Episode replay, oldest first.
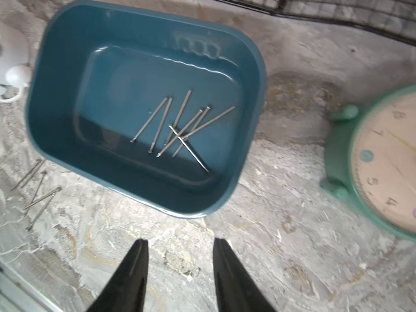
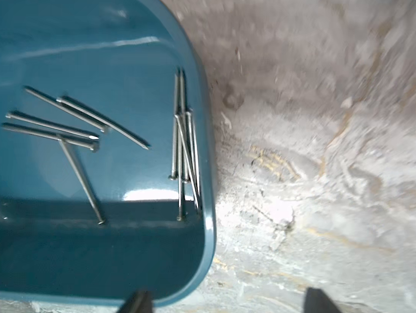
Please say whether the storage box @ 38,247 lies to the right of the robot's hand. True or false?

false

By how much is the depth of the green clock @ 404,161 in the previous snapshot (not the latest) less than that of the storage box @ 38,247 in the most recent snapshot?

2.1 inches

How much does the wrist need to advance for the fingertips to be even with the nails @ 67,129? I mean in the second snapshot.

about 5.1 inches

